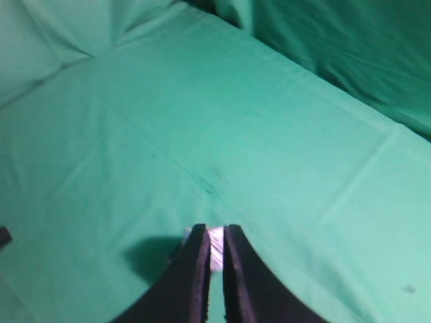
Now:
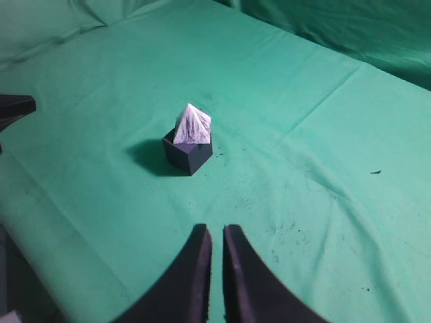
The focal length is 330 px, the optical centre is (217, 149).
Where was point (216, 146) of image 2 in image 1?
hidden
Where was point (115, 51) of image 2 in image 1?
[105, 96]
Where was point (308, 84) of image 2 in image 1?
[333, 154]
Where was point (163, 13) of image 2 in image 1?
[159, 35]
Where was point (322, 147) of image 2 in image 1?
[352, 253]
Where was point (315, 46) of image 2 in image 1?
[341, 94]
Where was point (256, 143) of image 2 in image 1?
[275, 246]
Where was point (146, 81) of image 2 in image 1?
[143, 145]
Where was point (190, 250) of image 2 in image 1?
on the gripper
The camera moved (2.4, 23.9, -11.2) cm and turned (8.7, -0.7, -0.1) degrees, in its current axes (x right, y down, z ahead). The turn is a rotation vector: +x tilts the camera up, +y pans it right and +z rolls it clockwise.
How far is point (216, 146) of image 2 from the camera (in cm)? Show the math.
Same point in image 1: hidden, so can't triangulate
Depth by eye ≈ 60.2 cm
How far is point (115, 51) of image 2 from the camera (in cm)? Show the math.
Same point in image 1: (105, 96)
Lens distortion: small
Without the rotation = (105, 96) rotated by (-8.7, 0.7, 0.1) degrees = (111, 146)
Shift in y = 146 − 51 = 95 px
Pixels from centre = 146 − 149 = -3 px
Depth = (focal length × move down − pixels from centre × move ahead) ÷ shift = (330 × 23.9 − (-3) × (-11.2)) ÷ 95 = (7887 − 33.6) ÷ 95 = 7853.4 ÷ 95 = 82.7 cm
